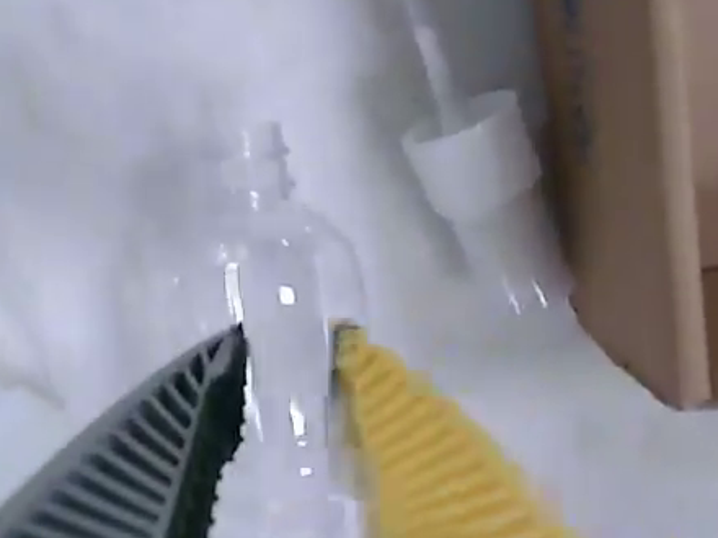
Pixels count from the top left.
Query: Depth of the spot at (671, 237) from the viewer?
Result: 100 mm
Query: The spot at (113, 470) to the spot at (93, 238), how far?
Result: 65 mm
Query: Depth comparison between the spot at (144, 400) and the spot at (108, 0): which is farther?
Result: the spot at (108, 0)
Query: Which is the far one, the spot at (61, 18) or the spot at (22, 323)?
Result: the spot at (22, 323)
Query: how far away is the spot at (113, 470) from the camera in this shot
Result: 93 mm
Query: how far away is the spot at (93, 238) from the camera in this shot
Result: 145 mm
